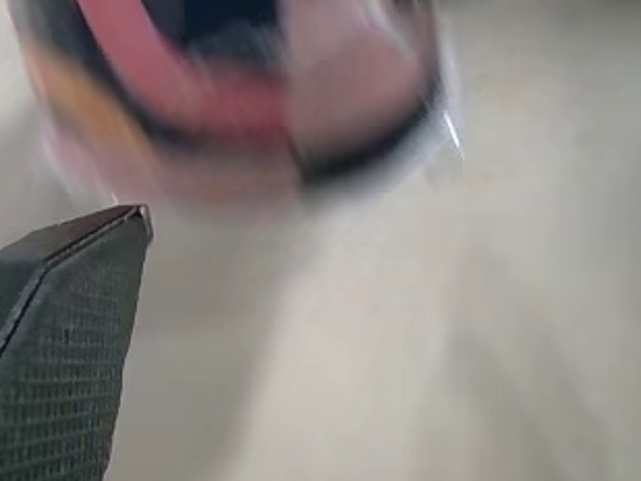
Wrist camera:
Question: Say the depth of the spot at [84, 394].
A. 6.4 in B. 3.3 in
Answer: B

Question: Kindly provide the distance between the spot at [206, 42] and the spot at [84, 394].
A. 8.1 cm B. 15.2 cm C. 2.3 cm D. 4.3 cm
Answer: D

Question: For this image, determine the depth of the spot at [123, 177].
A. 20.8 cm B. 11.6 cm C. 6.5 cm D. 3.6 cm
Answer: B

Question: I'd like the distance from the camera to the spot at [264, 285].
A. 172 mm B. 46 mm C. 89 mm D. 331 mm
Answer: A

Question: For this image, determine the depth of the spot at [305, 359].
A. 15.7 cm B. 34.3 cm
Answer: A

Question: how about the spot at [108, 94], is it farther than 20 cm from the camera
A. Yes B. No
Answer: B

